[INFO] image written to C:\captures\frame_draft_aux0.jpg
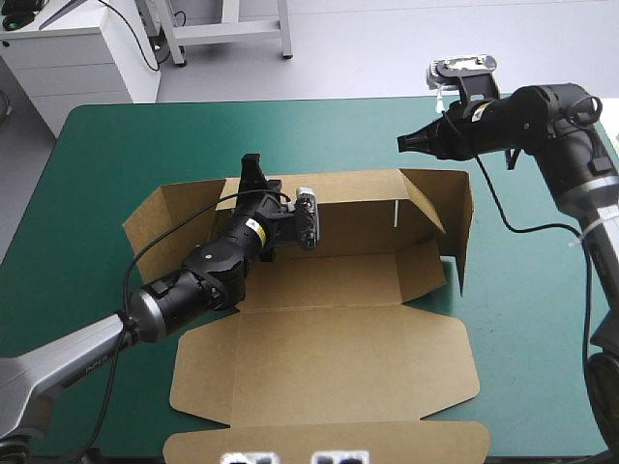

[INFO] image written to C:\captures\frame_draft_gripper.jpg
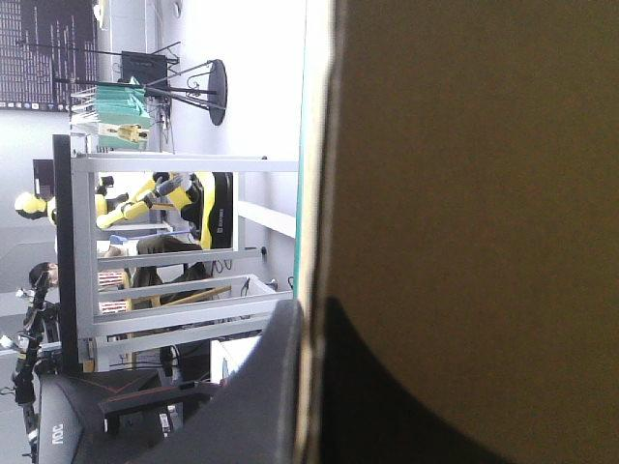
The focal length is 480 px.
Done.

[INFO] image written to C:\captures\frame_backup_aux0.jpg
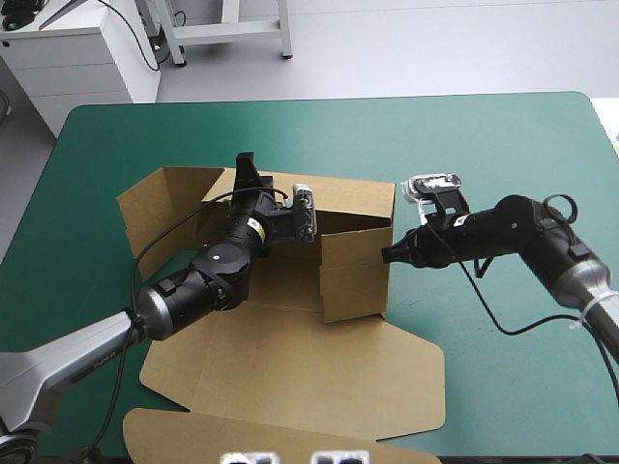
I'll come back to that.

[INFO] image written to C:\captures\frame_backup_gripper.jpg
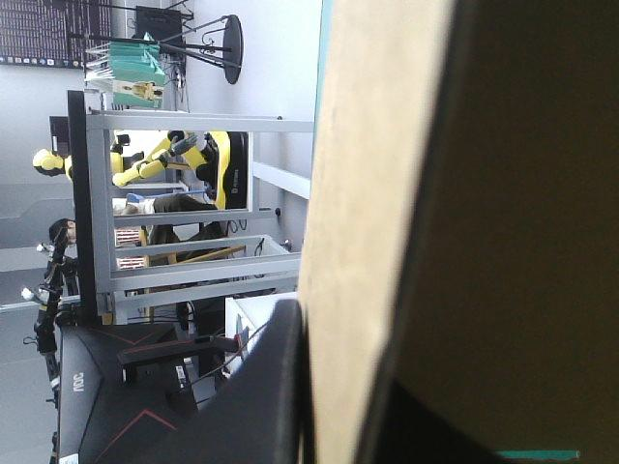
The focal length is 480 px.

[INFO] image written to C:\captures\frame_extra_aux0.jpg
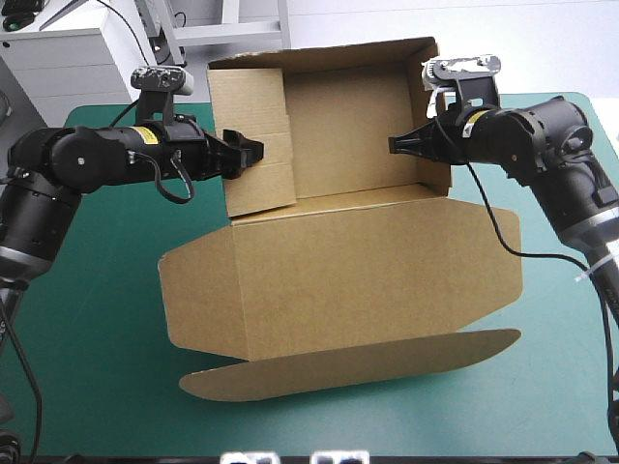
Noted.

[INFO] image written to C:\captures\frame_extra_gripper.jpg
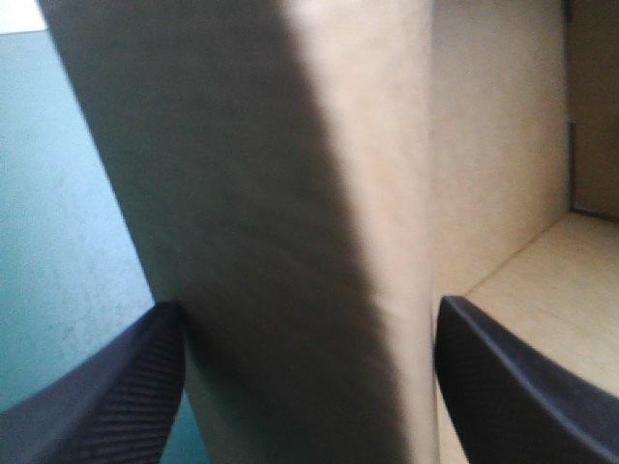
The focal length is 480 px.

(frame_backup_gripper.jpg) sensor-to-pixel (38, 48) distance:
14.8ft
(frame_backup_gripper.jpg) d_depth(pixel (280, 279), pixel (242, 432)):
6.5ft
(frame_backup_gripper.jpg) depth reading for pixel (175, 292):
6.5ft
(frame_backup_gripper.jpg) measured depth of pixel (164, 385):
4.9ft
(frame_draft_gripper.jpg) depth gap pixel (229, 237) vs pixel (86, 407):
5.4ft
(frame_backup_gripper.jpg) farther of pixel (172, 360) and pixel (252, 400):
pixel (172, 360)
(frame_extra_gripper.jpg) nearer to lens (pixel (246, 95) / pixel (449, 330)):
pixel (246, 95)
